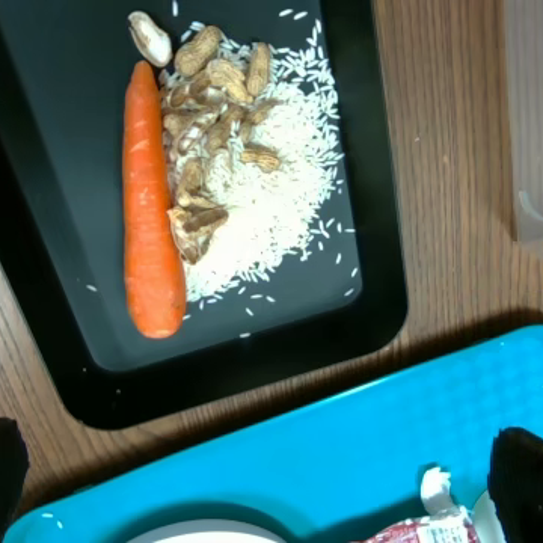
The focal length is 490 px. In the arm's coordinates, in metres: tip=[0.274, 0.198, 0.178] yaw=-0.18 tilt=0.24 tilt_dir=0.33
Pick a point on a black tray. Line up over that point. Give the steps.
Black tray: at (21, 62)
Spot straight below the gripper: (191, 237)
Error right in the picture ~ -0.073 m
Error up in the picture ~ 0.080 m
Picture right, in the arm's axes = (cos(yaw), sin(yaw)) = (cos(-0.18), sin(-0.18)) = (0.984, -0.179)
Picture up, in the arm's axes = (-sin(yaw), cos(yaw)) = (0.179, 0.984)
Move = error right * picture right + error up * picture up = -0.073 * (0.984, -0.179) + 0.080 * (0.179, 0.984) = (-0.058, 0.092) m
Target = tip + move = (0.274, 0.198) + (-0.058, 0.092) = (0.216, 0.290) m
Length of the move = sqrt((-0.058)**2 + 0.092**2) = 0.109 m
Lined up already (within 0.02 m)? 0.109 >= 0.02, so no
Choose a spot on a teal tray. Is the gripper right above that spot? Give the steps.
Teal tray: at (309, 475)
Spot straight below the gripper: (191, 237)
Error right in the picture ~ 0.078 m
Error up in the picture ~ -0.186 m
Picture right, in the arm's axes = (cos(yaw), sin(yaw)) = (cos(-0.18), sin(-0.18)) = (0.984, -0.179)
Picture up, in the arm's axes = (-sin(yaw), cos(yaw)) = (0.179, 0.984)
Move = error right * picture right + error up * picture up = 0.078 * (0.984, -0.179) + (-0.186) * (0.179, 0.984) = (0.043, -0.197) m
Target = tip + move = (0.274, 0.198) + (0.043, -0.197) = (0.317, 0.001) m
Length of the move = sqrt(0.043**2 + (-0.197)**2) = 0.202 m
Lined up (within 0.02 m)? 0.202 >= 0.02, so no
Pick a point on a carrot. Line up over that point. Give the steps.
Carrot: at (153, 258)
Spot straight below the gripper: (191, 237)
Error right in the picture ~ -0.019 m
Error up in the picture ~ -0.009 m
Picture right, in the arm's axes = (cos(yaw), sin(yaw)) = (cos(-0.18), sin(-0.18)) = (0.984, -0.179)
Picture up, in the arm's axes = (-sin(yaw), cos(yaw)) = (0.179, 0.984)
Move = error right * picture right + error up * picture up = -0.019 * (0.984, -0.179) + (-0.009) * (0.179, 0.984) = (-0.020, -0.005) m
Target = tip + move = (0.274, 0.198) + (-0.020, -0.005) = (0.254, 0.193) m
Length of the move = sqrt((-0.020)**2 + (-0.005)**2) = 0.021 m
Lined up already (within 0.02 m)? 0.021 >= 0.02, so no
